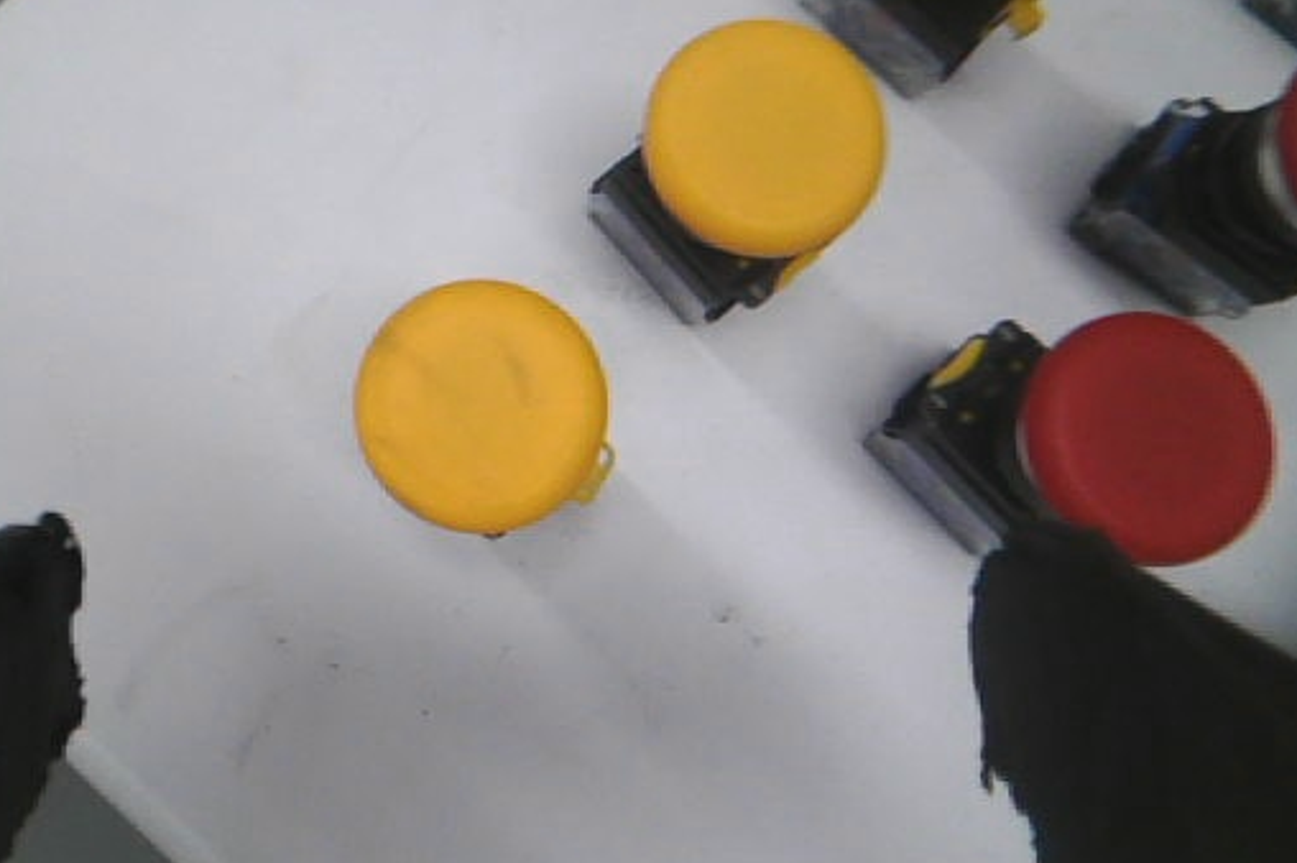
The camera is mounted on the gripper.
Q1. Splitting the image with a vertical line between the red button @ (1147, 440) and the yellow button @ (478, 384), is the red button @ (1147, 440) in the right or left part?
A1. right

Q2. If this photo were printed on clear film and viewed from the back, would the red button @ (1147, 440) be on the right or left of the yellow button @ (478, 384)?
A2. left

